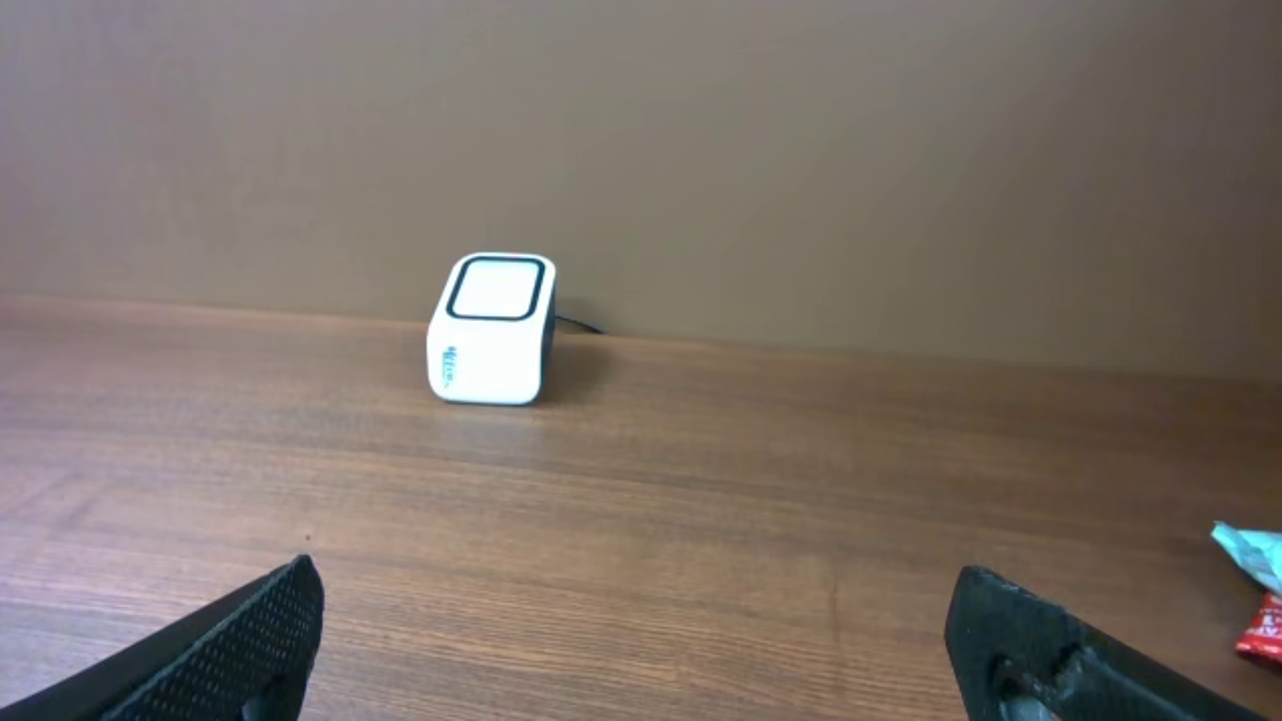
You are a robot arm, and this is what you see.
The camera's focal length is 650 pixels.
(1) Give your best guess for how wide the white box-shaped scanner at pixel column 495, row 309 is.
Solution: Close to 9.4 centimetres.
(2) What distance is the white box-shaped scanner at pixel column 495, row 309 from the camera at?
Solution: That's 51.5 centimetres.
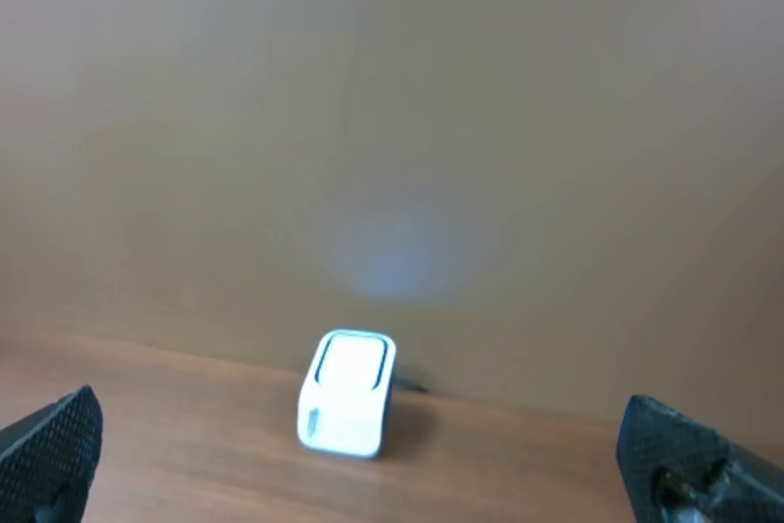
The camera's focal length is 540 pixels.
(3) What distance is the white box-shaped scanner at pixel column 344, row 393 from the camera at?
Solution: That's 55.5 centimetres.
